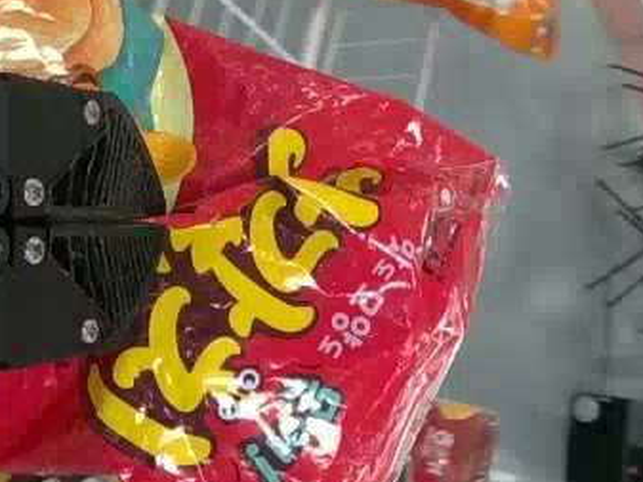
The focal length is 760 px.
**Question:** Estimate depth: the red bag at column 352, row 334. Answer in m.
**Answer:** It's roughly 0.181 m from the lens.

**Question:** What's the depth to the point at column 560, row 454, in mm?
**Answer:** Close to 3983 mm.

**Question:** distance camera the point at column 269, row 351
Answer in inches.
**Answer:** 7.1 in.

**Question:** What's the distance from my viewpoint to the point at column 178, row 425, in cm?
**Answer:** Its depth is about 18.0 cm.

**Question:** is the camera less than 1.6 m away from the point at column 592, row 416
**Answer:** No

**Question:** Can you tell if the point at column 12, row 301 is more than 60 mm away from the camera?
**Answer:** Yes

